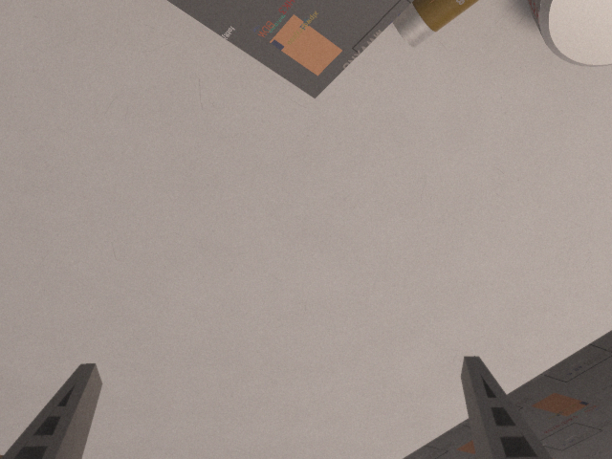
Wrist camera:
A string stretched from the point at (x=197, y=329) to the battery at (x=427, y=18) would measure 39.2 centimetres.
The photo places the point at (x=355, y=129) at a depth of 45.1 centimetres.
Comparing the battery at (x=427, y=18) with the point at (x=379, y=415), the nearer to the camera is the battery at (x=427, y=18).
